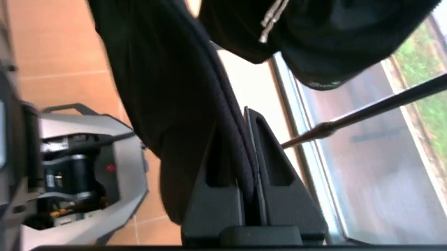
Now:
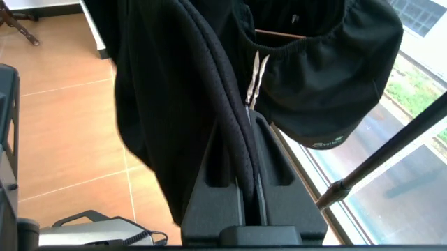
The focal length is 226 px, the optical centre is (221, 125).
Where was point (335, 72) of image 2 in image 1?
[363, 13]
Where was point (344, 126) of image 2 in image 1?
[346, 72]
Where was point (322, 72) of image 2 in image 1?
[350, 11]
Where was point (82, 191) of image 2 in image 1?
[69, 83]
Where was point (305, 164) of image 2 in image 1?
[291, 99]
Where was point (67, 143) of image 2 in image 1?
[48, 27]
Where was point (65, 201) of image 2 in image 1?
[50, 89]
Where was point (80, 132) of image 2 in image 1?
[63, 18]
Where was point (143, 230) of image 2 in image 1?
[131, 131]
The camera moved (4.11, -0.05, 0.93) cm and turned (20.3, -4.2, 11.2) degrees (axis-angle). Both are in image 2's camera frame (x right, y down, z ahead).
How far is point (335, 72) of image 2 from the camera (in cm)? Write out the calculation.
In image 1: (363, 13)
Lens distortion: small
Corrected for the turn = (363, 13) rotated by (-20.3, 4.2, -11.2) degrees = (353, 74)
Parallax in x = 353 − 335 = 18 px
Pixels from centre = 353 − 221 = 132 px
Depth = (focal length × move right − pixels from centre × move ahead) / parallax = (226 × 4.11 − 132 × 0.93) / 18 = (928.86 − 122.76) / 18 = 806.1 / 18 = 44.8 cm
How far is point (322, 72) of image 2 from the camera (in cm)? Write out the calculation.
In image 1: (350, 11)
Lens distortion: small
Corrected for the turn = (350, 11) rotated by (-20.3, 4.2, -11.2) degrees = (340, 75)
Parallax in x = 340 − 322 = 18 px
Pixels from centre = 340 − 221 = 119 px
Depth = (focal length × move right − pixels from centre × move ahead) / parallax = (226 × 4.11 − 119 × 0.93) / 18 = (928.86 − 110.67) / 18 = 818.19 / 18 = 45.5 cm
